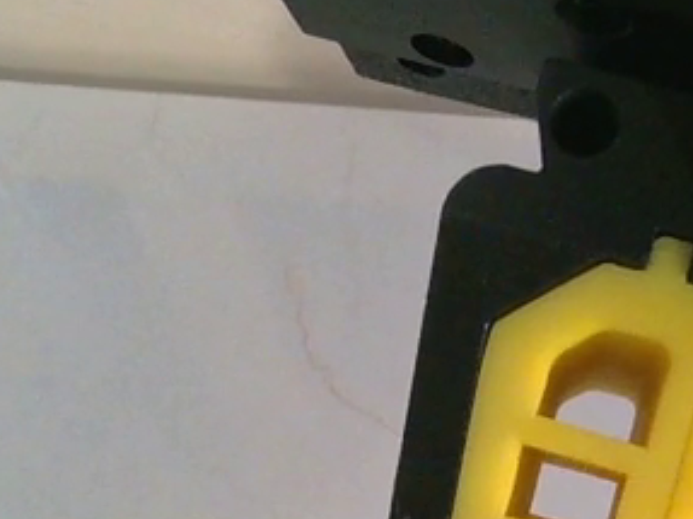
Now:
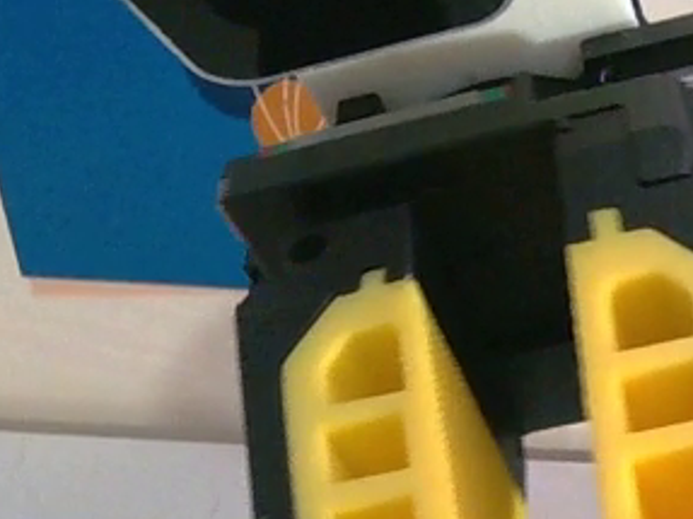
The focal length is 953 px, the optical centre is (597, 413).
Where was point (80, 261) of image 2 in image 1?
out of view
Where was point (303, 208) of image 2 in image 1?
moved
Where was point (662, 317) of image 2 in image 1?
moved
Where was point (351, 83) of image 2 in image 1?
moved
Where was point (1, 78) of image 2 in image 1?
out of view
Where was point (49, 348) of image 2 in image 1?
out of view
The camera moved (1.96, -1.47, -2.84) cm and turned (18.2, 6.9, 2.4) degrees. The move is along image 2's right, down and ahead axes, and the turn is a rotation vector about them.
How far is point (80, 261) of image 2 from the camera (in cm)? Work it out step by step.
Same point in image 1: out of view, so can't triangulate
Estimated depth ≈ 73.7 cm
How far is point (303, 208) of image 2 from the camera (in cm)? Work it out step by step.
Same point in image 1: it moved, so can't triangulate
Estimated depth ≈ 14.0 cm
